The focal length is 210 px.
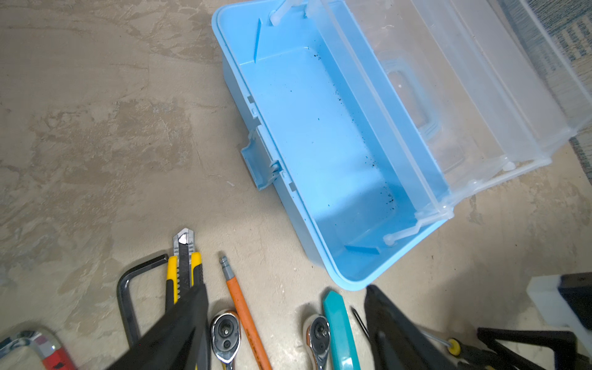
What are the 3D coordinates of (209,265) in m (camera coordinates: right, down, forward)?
(-0.075, 0.081, 0.208)

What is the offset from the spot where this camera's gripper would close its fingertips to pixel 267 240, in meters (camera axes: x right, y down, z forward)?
(-0.018, 0.013, 0.132)

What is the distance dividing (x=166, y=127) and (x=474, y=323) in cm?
43.7

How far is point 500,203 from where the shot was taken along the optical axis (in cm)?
32.2

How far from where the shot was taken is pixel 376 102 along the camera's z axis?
179mm

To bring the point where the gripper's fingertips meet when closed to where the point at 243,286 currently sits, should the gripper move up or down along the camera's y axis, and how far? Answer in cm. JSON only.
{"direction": "down", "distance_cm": 5.2}

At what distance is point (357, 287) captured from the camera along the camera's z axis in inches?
6.49

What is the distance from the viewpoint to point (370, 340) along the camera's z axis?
0.089 m

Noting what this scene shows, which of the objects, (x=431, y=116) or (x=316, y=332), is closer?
(x=316, y=332)

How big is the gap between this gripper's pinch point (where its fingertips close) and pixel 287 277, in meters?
0.137

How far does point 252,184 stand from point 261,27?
0.161 meters

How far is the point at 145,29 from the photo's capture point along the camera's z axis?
250mm

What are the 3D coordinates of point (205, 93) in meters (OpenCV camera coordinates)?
(-0.095, -0.096, 0.248)

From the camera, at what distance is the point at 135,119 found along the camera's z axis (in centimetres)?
22.3

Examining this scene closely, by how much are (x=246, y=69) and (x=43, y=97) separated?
0.210m

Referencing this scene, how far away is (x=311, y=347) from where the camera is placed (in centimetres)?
19.6

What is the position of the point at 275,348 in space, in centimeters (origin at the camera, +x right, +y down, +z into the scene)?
(-0.9, 15.8, 20.5)

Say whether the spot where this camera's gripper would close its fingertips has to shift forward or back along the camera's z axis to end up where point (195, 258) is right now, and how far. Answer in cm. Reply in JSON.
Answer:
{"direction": "forward", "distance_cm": 10.2}

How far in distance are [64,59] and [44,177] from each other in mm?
122

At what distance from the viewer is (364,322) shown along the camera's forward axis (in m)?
0.231

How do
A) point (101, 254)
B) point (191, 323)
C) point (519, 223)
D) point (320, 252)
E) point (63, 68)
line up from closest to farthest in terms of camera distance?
point (191, 323)
point (320, 252)
point (101, 254)
point (63, 68)
point (519, 223)

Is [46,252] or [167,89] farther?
[167,89]

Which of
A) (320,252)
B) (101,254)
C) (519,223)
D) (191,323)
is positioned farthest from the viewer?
(519,223)

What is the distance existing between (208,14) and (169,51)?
7.6 cm

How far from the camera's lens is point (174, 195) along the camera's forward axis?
0.215m

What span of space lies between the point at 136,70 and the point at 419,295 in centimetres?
41.9

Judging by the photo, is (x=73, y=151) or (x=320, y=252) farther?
(x=73, y=151)
